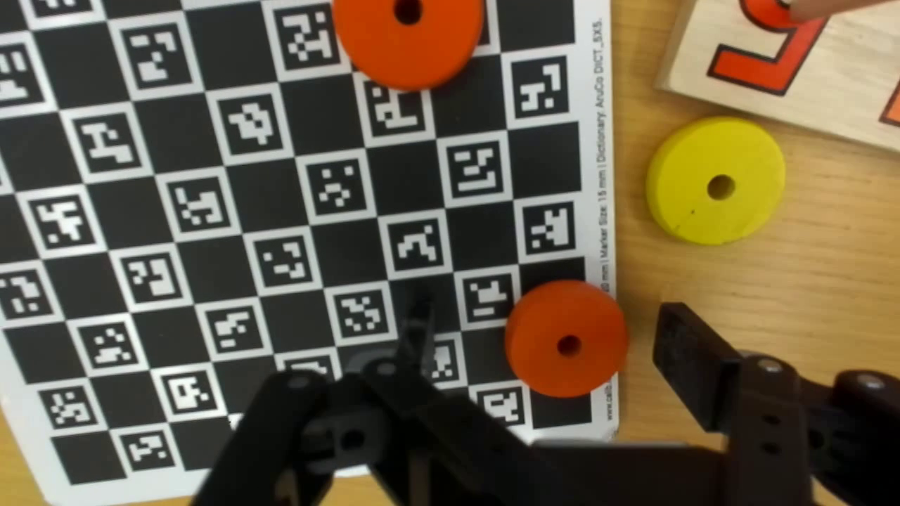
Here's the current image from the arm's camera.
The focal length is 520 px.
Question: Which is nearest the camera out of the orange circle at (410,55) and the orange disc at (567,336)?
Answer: the orange circle

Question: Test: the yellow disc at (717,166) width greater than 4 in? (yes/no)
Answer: no

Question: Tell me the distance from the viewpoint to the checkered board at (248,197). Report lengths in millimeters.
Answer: 148 mm

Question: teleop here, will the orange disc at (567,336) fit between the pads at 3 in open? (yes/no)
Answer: yes

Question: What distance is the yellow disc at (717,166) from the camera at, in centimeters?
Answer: 14.3 cm

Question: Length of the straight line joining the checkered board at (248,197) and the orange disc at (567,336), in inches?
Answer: 4.1 in

